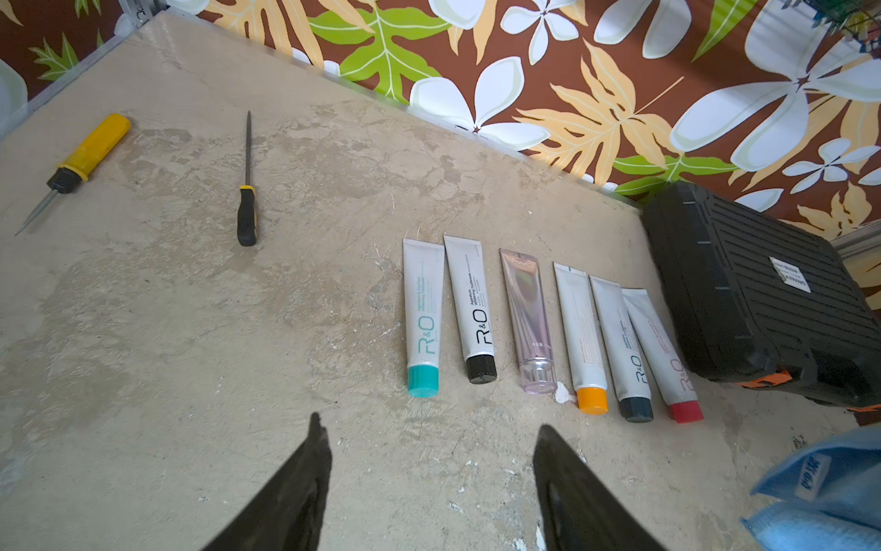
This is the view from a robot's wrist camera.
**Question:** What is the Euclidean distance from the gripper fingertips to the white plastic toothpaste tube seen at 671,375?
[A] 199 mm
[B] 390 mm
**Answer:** B

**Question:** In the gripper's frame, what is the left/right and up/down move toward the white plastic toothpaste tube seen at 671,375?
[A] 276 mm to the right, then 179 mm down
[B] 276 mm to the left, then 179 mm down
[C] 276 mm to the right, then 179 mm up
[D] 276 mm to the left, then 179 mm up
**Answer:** A

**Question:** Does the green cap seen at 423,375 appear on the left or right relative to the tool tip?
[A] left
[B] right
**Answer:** A

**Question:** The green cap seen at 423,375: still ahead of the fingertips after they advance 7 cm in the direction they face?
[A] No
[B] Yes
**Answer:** B

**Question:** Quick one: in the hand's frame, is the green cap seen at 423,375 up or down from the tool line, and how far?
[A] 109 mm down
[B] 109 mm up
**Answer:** A

